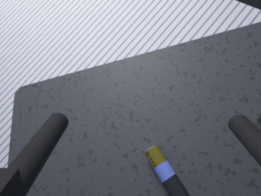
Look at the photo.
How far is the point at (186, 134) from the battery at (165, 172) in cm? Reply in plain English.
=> Straight-line distance, the point at (186, 134) to the battery at (165, 172): 5.4 centimetres.
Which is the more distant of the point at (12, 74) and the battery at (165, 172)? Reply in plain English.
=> For the point at (12, 74) versus the battery at (165, 172), the deeper object is the point at (12, 74).
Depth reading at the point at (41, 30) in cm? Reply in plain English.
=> From where the picture was taken, the point at (41, 30) is about 37.3 centimetres away.
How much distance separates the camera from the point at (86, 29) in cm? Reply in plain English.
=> Along the camera's viewing axis, the point at (86, 29) is 34.7 centimetres out.
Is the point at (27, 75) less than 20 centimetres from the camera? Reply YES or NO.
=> NO
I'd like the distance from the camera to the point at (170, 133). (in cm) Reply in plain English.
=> Relative to the camera, the point at (170, 133) sits at a depth of 24.6 centimetres.
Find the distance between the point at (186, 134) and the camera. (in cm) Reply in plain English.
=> From the viewpoint of this photo, the point at (186, 134) is 24.1 centimetres away.
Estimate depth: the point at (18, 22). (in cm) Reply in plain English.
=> From the viewpoint of this photo, the point at (18, 22) is 39.9 centimetres away.
